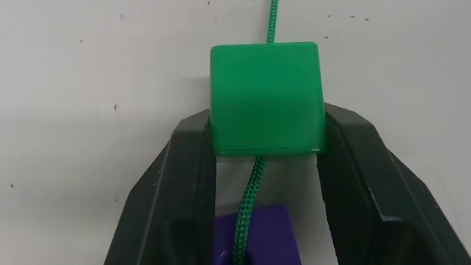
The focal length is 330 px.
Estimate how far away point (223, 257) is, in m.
0.085
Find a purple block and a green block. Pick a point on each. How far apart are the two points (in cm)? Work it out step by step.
Purple block: at (272, 251), depth ≈ 8.6 cm
Green block: at (267, 101), depth ≈ 8.3 cm
Difference across the image ≈ 4.0 cm
Depth difference = 8.6 - 8.3 = 0.3 cm
Total distance = √(difference across the image² + depth difference²) = √(4.0² + 0.3²) = 4.0 cm
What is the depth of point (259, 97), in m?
0.083
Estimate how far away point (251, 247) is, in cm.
8.7
